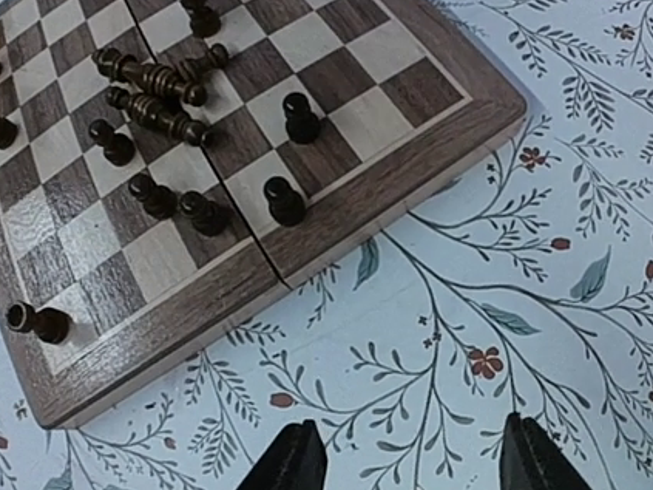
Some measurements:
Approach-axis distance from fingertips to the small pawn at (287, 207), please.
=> approximately 13.0 centimetres
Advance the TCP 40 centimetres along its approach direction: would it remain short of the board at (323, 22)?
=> no
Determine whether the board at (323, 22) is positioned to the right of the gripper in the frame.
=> no
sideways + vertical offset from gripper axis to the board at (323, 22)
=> 4.3 centimetres left and 4.5 centimetres up
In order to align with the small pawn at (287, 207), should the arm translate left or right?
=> left
